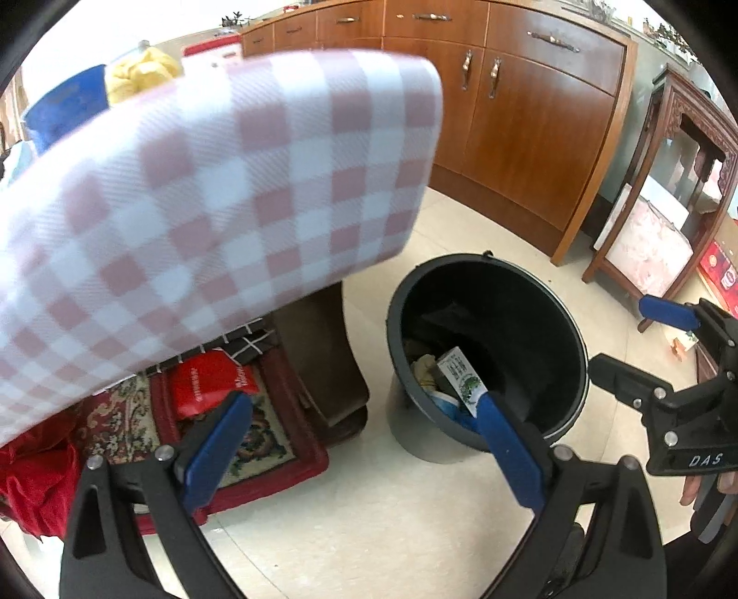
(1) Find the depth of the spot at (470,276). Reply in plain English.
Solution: The depth of the spot at (470,276) is 344 millimetres.
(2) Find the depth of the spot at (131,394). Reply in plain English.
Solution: The depth of the spot at (131,394) is 315 millimetres.
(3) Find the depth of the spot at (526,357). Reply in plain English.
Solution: The depth of the spot at (526,357) is 355 millimetres.
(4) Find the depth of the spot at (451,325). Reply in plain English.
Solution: The depth of the spot at (451,325) is 422 millimetres.
